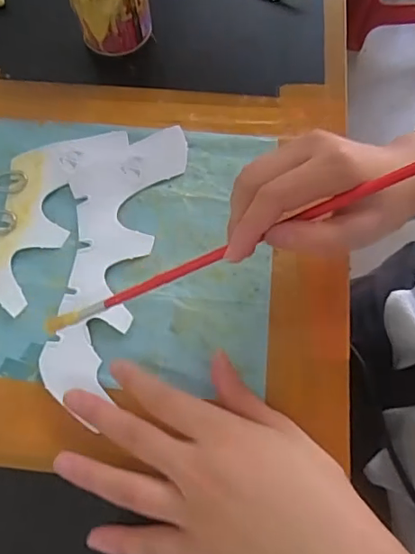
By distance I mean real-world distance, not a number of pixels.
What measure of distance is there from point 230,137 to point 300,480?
24.8cm

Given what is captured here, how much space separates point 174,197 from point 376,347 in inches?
10.30

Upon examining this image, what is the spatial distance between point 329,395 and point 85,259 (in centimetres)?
18.8

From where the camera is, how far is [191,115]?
0.408 m

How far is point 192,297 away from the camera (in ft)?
1.190

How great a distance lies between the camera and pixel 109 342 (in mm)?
349

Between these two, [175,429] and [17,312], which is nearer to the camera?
[175,429]

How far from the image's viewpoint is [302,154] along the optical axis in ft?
0.897

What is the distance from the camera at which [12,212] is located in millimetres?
382

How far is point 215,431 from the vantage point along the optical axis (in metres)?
0.284

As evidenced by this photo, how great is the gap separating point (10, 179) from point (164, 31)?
0.642 ft

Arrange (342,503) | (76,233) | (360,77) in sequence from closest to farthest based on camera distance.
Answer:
1. (342,503)
2. (76,233)
3. (360,77)

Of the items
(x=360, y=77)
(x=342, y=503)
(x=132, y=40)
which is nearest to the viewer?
(x=342, y=503)

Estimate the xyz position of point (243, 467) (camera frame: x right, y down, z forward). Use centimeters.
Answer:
(1.7, 9.3, 27.4)

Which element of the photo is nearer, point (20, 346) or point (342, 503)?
point (342, 503)

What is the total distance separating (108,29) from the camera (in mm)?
401

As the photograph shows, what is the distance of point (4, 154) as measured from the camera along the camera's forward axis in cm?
40.0

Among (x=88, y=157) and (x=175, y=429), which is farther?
(x=88, y=157)

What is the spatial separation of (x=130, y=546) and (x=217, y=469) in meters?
0.062

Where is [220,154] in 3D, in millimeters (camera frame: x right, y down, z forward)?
(10, -98, 396)

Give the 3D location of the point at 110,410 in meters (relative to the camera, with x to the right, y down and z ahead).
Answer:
(-0.055, 0.072, 0.297)

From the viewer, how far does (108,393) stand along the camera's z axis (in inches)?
13.36

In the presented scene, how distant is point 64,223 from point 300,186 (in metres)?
0.194
